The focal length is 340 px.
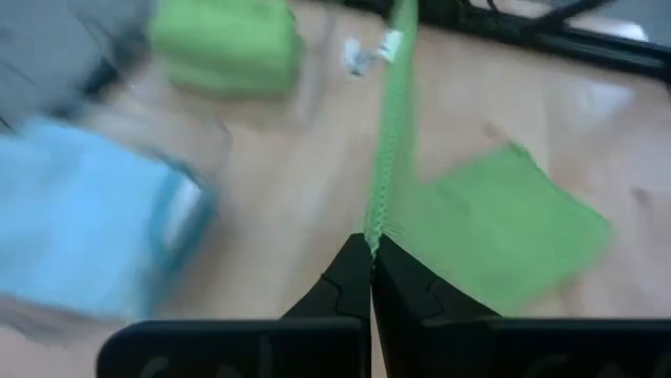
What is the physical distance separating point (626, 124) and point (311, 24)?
46.7cm

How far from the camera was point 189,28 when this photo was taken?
1.230 ft

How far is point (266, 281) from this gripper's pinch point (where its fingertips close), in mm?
205

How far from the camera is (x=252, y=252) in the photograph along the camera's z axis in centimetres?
30.8

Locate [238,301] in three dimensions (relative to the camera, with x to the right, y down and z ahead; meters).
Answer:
(-0.083, 0.091, 0.281)

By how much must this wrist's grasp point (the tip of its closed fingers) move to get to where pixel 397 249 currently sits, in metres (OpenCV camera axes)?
(0.006, -0.004, -0.017)

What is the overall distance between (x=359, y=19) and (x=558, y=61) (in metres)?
0.319

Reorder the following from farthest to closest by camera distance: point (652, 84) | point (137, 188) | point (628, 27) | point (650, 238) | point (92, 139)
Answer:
point (628, 27) → point (652, 84) → point (650, 238) → point (92, 139) → point (137, 188)

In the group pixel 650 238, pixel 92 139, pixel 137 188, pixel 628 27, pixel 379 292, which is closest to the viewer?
pixel 379 292

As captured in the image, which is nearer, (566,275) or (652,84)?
(566,275)

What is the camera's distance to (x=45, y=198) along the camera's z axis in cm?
26.8

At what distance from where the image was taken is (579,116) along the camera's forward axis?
45.1 cm

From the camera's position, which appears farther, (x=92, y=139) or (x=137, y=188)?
(x=92, y=139)

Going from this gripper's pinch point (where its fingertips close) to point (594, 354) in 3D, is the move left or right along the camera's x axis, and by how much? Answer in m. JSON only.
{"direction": "right", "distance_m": 0.018}

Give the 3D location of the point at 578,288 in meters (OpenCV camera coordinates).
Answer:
(0.221, 0.088, 0.308)

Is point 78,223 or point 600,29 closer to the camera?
point 78,223

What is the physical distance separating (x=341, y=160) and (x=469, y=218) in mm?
148

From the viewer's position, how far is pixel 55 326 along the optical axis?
0.255 meters

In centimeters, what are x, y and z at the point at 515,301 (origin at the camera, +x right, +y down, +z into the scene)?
(15.7, 9.7, 29.8)

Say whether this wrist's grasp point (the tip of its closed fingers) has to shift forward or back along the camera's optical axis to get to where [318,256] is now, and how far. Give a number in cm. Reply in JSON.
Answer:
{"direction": "forward", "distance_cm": 20.0}

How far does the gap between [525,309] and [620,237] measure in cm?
14.5

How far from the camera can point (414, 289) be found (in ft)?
0.227

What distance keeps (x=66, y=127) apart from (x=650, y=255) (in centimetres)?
56.9

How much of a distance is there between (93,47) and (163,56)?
0.133 m

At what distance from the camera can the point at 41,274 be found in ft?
0.801

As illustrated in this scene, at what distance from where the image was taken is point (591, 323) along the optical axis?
0.116 ft

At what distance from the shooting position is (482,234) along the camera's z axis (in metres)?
0.335
